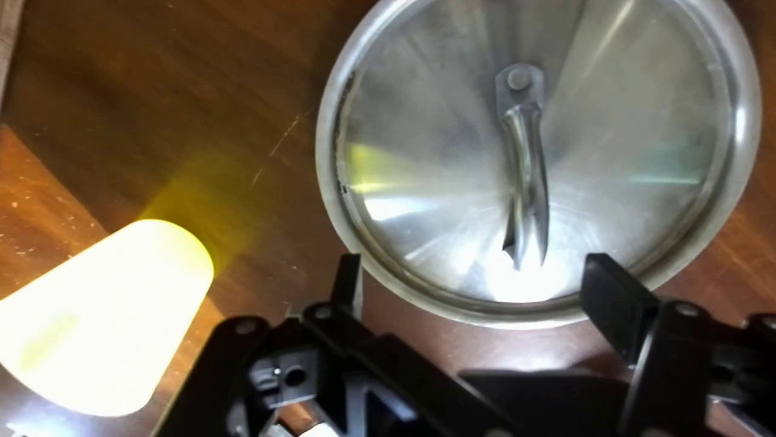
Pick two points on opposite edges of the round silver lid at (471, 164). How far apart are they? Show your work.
Real size ≈ 18.4 cm
Edges: (316, 164), (753, 164)
Size in the image = 753 - 316 = 437 px
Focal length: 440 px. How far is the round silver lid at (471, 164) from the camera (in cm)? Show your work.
Distance from the camera = focal length × real size / size in the image = 440 × 18.4 / 437 = 18.5 cm
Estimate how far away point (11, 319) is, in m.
0.18
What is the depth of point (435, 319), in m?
0.27
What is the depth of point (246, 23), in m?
0.20
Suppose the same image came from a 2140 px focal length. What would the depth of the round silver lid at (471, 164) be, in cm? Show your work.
Distance from the camera = focal length × real size / size in the image = 2140 × 18.4 / 437 = 90.1 cm
